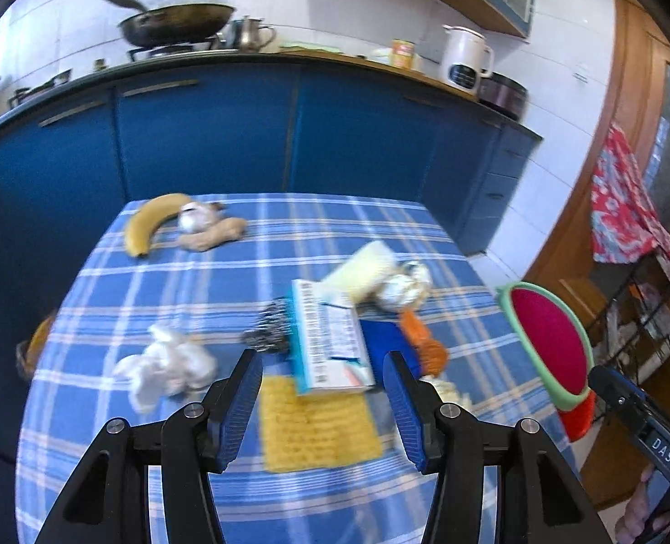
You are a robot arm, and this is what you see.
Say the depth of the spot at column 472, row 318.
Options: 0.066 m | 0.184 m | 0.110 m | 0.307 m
0.307 m
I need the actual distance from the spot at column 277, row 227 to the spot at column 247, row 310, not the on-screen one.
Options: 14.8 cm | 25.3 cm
14.8 cm
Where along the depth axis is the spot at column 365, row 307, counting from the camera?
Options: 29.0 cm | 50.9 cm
29.0 cm
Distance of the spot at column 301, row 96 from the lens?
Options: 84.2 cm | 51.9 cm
51.9 cm
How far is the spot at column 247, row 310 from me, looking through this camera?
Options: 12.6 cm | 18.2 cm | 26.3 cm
26.3 cm
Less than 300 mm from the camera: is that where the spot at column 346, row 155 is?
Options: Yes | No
No
